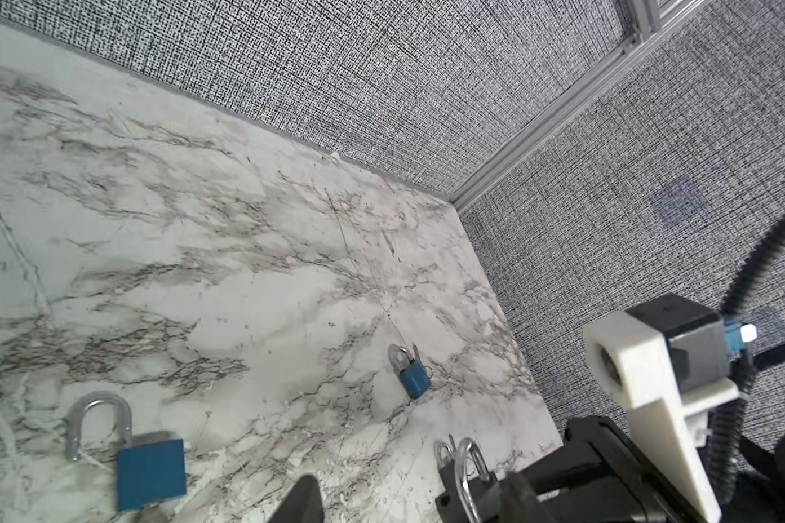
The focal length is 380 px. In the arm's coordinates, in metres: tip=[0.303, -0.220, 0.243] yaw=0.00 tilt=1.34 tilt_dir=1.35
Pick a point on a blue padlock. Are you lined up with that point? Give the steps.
Blue padlock: pixel (150, 463)
Where the gripper would land if lowered vertically: below the picture
Offset right in the picture ~ -0.020 m
Offset up in the picture ~ 0.066 m
Picture right, in the arm's axes = (cos(yaw), sin(yaw)) = (cos(0.00), sin(0.00)) = (1.000, 0.000)
Picture up, in the arm's axes = (-sin(yaw), cos(yaw)) = (0.000, 1.000)
Move = offset right * picture right + offset up * picture up = -0.020 * (1.000, 0.000) + 0.066 * (0.000, 1.000) = (-0.020, 0.066) m
Target = tip + move = (0.303, -0.220) + (-0.020, 0.066) = (0.283, -0.154) m
Length of the move = sqrt((-0.020)**2 + 0.066**2) = 0.069 m
Lined up (within 0.02 m)? 0.069 >= 0.02, so no
